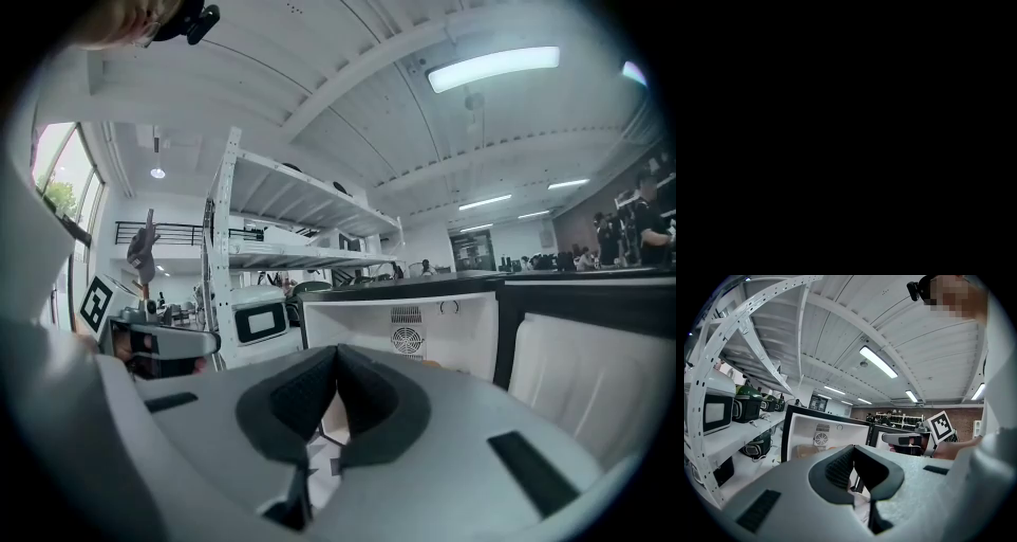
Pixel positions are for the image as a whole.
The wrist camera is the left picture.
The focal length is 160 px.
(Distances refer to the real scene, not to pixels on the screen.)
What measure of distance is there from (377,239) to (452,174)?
1891 millimetres

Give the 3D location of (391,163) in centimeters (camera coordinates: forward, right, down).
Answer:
(210.2, 81.3, -158.6)

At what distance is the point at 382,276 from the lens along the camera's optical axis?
6.225 feet

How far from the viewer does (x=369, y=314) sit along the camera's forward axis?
49.8cm

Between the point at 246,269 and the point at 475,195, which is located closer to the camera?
the point at 246,269

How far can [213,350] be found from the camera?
0.151 m

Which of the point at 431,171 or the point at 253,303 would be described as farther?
the point at 431,171

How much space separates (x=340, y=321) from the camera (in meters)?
0.471

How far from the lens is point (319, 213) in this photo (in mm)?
1327

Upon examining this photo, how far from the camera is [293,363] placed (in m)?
0.078

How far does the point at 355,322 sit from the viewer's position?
0.520m

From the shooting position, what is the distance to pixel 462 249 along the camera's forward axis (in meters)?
3.878

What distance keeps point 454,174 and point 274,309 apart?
3.346m

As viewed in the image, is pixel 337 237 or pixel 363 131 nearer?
pixel 337 237

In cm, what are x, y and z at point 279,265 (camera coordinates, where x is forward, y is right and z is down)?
(126.4, -47.8, -1.6)

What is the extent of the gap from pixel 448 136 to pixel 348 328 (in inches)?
100.24

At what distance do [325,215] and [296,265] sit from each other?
0.520 metres
